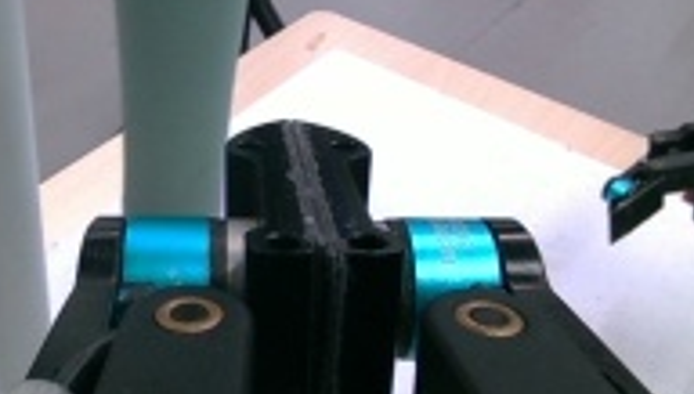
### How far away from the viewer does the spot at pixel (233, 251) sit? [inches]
Approximately 3.5 in.

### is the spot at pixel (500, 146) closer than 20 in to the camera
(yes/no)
no

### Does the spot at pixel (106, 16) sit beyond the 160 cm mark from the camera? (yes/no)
yes

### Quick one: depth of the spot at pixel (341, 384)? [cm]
8.7 cm from the camera.

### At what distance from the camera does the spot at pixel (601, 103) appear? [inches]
Its depth is about 80.8 in.

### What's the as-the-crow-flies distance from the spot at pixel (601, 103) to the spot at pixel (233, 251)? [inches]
Looks like 81.7 in.

